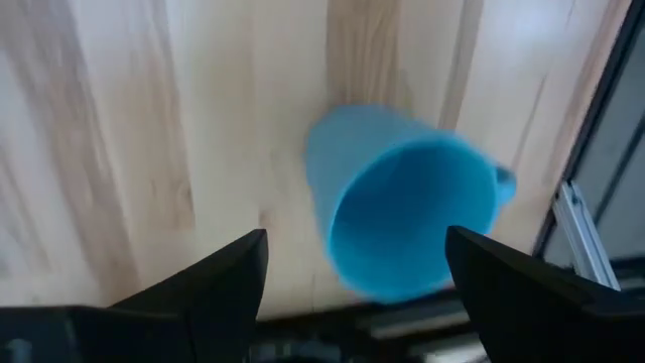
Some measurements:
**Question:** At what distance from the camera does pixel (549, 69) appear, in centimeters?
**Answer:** About 25 centimeters.

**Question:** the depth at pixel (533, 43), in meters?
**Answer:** It's about 0.24 meters away.

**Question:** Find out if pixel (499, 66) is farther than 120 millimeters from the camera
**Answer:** yes

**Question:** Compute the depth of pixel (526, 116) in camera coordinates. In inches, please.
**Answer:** I'd say 10 inches.

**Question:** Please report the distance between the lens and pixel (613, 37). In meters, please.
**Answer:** That's 0.25 meters.

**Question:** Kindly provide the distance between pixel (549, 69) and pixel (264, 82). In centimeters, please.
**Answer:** ~22 centimeters

